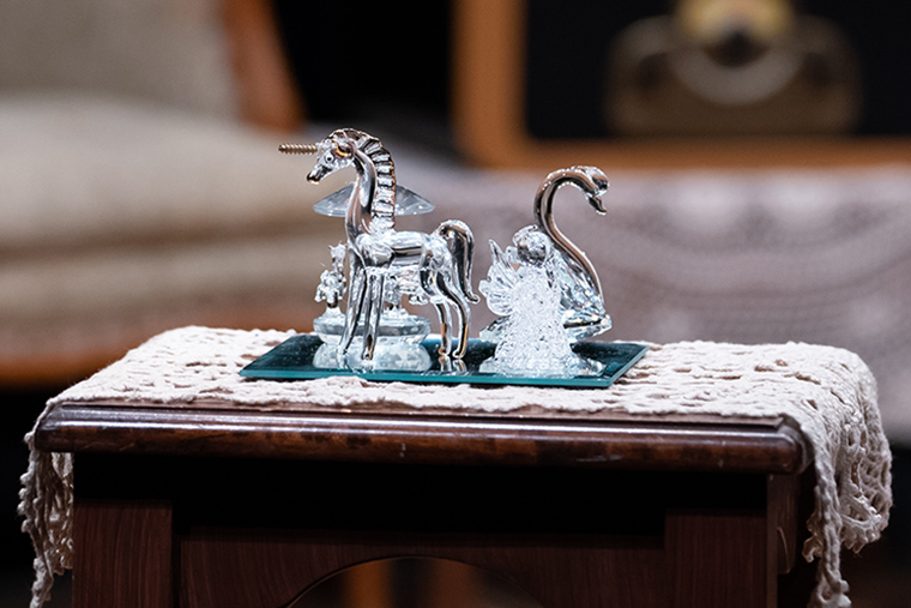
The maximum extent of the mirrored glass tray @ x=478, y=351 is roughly 19.0 centimetres.
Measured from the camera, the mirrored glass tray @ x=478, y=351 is 102.7 centimetres away.
